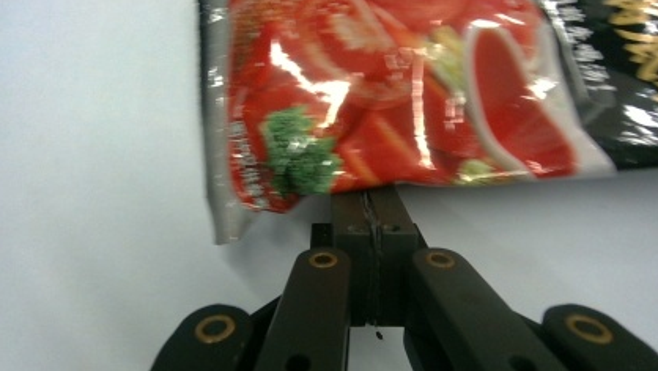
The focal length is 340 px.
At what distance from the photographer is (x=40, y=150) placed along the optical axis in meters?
0.131

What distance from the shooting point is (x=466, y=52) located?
0.094 meters

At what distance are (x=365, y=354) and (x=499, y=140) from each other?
0.067 metres

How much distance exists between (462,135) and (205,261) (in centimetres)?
9.1

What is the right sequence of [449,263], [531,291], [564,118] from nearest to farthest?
[449,263] < [564,118] < [531,291]

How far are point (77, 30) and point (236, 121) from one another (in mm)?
109

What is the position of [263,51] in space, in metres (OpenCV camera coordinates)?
(-0.018, -0.038, 0.095)

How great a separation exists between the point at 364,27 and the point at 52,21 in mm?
143

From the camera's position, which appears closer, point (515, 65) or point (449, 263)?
point (449, 263)

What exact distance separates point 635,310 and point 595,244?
24 millimetres

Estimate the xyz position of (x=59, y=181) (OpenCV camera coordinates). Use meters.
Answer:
(-0.101, -0.001, 0.127)

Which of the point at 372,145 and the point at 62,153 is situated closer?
the point at 372,145

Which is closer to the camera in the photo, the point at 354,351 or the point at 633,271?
the point at 354,351

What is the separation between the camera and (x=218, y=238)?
0.116 meters

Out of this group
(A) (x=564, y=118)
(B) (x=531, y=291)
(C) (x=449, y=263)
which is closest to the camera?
(C) (x=449, y=263)

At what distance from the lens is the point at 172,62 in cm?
14.0

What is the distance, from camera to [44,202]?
0.125 metres

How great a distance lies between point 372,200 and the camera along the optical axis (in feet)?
0.299

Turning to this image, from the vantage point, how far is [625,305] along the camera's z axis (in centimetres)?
11.6

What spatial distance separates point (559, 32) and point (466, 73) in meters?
0.029

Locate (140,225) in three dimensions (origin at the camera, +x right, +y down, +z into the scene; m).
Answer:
(-0.067, 0.014, 0.121)

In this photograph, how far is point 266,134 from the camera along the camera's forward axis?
3.67 inches

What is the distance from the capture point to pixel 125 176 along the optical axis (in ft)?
0.415
